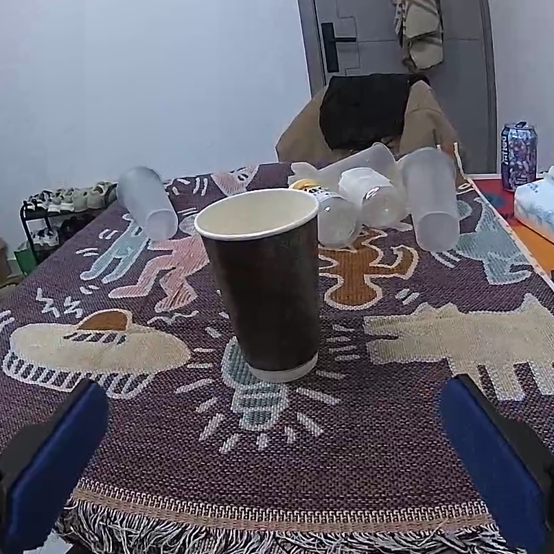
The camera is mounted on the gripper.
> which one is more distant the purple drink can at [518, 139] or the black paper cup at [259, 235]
The purple drink can
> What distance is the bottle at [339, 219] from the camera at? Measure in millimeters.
511 mm
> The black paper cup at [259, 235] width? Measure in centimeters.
7.0 cm
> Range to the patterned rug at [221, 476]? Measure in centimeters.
25.4 cm
